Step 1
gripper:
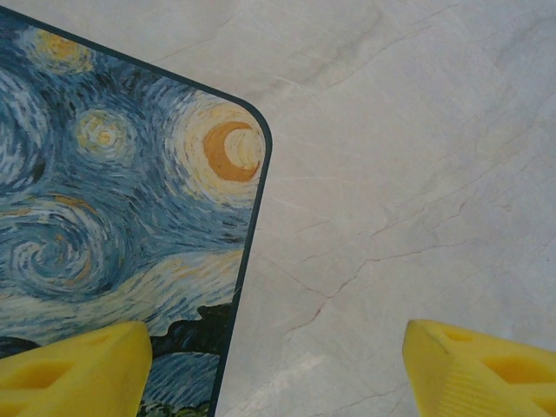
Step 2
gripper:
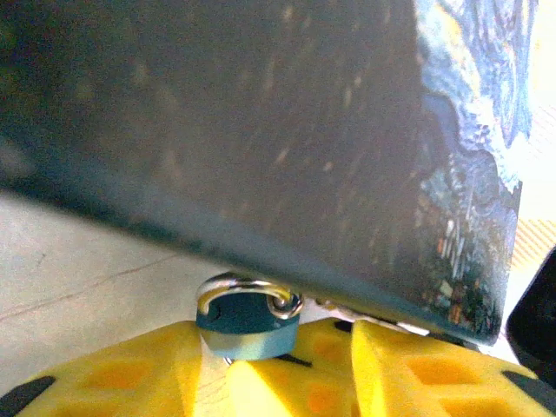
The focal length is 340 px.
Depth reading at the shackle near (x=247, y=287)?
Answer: approximately 7.5cm
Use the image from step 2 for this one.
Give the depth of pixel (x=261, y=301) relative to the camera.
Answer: approximately 8.6cm
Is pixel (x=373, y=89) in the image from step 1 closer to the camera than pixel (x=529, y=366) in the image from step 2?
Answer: no
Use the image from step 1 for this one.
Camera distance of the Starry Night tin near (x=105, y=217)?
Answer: approximately 15.9cm
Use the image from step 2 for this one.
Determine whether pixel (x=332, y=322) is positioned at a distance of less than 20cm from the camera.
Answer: yes
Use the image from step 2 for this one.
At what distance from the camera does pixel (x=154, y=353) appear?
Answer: approximately 7.2cm
